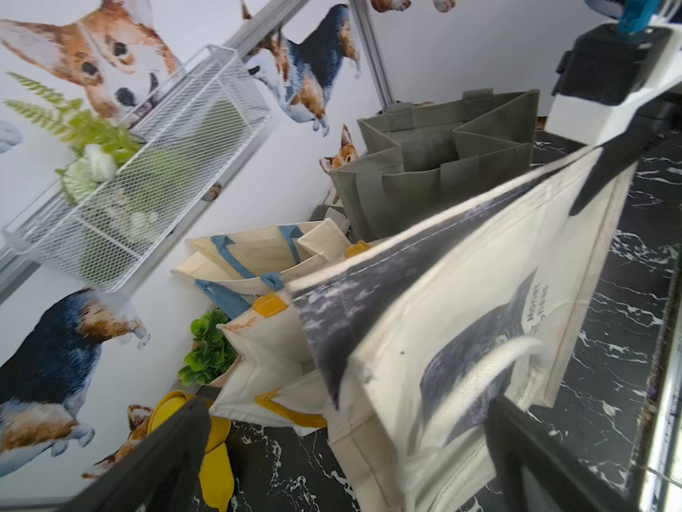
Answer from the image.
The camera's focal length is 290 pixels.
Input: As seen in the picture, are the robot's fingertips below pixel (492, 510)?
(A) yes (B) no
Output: (B)
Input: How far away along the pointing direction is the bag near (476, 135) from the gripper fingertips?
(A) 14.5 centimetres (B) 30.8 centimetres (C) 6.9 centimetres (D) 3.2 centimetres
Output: (B)
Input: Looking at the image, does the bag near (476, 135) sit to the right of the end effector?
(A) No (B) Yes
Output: (B)
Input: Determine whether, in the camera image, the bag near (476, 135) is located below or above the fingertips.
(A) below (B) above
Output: (B)
